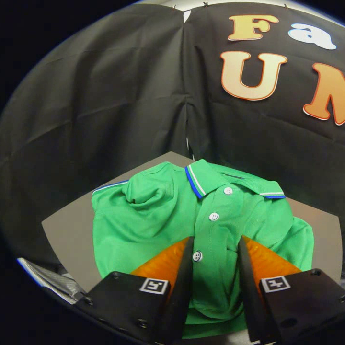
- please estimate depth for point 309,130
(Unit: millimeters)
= 451
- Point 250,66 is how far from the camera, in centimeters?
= 48.9
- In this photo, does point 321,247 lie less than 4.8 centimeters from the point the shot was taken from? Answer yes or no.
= No.
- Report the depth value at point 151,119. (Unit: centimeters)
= 75.4
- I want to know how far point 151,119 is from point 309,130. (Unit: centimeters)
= 76.4
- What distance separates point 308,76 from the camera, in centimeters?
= 31.9
